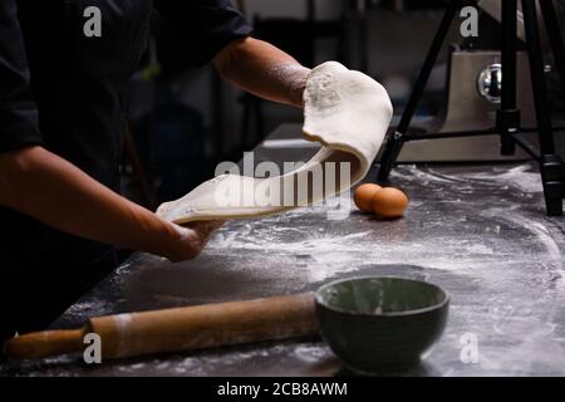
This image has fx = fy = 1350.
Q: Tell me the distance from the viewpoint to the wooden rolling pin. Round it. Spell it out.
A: one hundred forty-five centimetres
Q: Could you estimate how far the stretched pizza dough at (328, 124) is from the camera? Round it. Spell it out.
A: one hundred seventy-one centimetres
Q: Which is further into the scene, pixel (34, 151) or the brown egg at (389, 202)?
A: the brown egg at (389, 202)
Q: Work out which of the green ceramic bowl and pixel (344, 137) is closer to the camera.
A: the green ceramic bowl
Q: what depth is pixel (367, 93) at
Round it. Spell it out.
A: one hundred seventy-nine centimetres
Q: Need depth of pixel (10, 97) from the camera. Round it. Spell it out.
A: one hundred fifty-seven centimetres
